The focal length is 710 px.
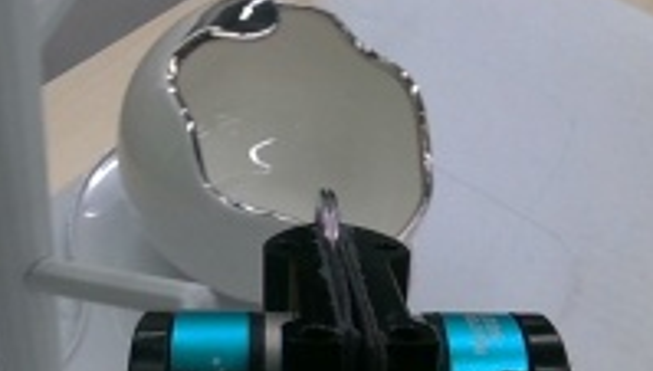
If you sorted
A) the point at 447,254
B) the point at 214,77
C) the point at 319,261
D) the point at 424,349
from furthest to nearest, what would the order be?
the point at 447,254 > the point at 214,77 > the point at 319,261 > the point at 424,349

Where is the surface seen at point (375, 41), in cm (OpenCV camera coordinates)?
(3.3, -10.2, 52.3)

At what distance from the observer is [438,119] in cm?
47.4

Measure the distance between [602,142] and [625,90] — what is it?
0.08 m

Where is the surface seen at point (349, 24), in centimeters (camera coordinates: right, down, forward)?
(1.5, -11.5, 53.0)

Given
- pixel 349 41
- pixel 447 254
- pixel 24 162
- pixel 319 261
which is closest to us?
pixel 319 261

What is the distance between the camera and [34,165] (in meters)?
0.13

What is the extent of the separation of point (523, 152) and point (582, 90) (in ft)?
0.34

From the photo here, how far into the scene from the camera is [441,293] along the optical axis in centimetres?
36.4

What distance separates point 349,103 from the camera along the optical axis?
341 mm

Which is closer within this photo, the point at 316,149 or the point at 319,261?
the point at 319,261

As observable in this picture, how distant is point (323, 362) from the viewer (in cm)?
8.0

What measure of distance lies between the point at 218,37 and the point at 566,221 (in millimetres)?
254

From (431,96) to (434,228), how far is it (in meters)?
0.12

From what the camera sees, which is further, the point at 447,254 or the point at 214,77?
the point at 447,254

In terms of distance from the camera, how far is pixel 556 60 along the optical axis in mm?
566

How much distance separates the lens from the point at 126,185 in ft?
0.90

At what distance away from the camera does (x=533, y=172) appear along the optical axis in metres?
0.46

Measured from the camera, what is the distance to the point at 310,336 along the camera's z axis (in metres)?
0.08

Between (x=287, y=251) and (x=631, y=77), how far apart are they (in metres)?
0.53

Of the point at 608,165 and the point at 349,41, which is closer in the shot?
the point at 349,41

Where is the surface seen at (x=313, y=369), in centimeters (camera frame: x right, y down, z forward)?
(-0.2, 2.1, 8.0)
